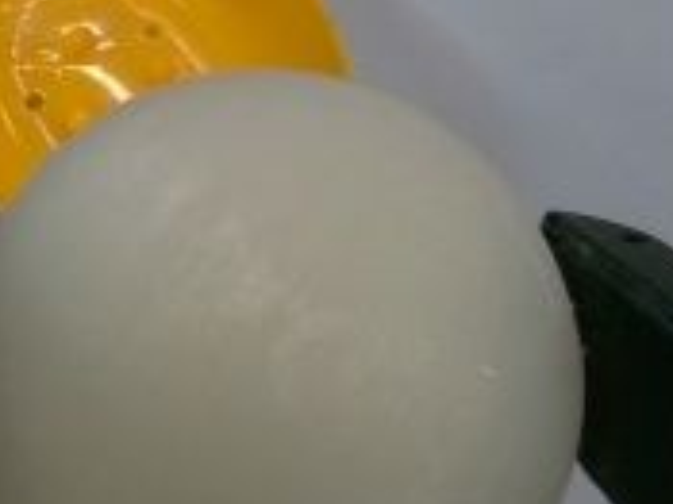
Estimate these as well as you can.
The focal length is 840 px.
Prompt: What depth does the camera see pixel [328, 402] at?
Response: The camera is 0.073 m from pixel [328, 402].

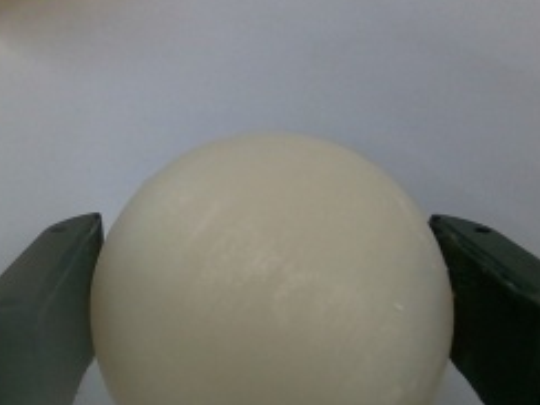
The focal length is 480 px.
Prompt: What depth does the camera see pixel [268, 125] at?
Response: The camera is 0.158 m from pixel [268, 125].

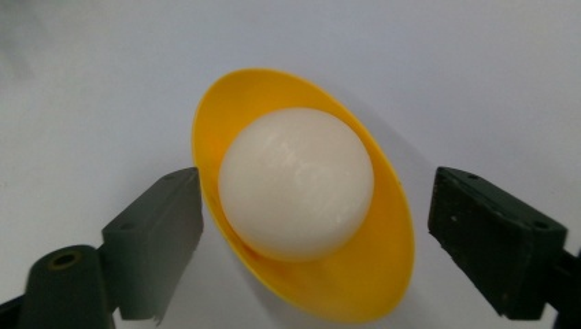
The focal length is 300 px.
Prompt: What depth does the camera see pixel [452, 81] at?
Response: The camera is 0.195 m from pixel [452, 81].

